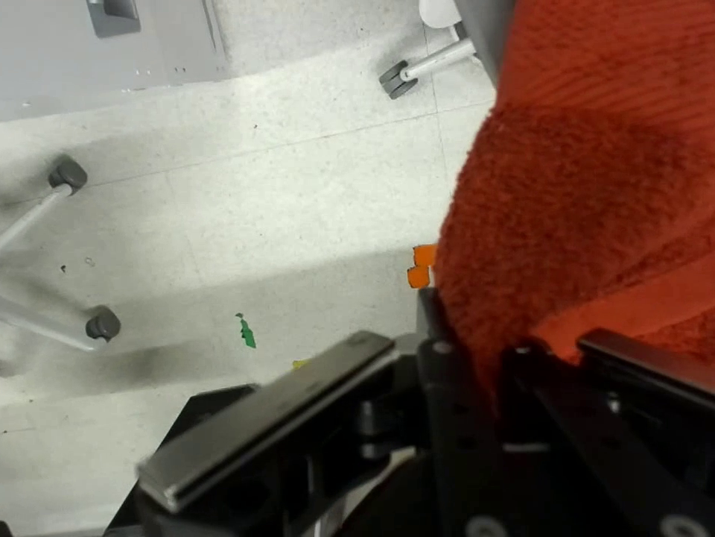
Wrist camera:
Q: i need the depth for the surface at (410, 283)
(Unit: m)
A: 1.231
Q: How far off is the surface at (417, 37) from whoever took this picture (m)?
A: 1.067
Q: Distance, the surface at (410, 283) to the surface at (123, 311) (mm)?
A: 714
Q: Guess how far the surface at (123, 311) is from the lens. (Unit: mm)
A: 1358
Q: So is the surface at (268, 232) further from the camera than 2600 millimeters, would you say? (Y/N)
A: N
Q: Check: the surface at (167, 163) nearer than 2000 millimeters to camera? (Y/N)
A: Y
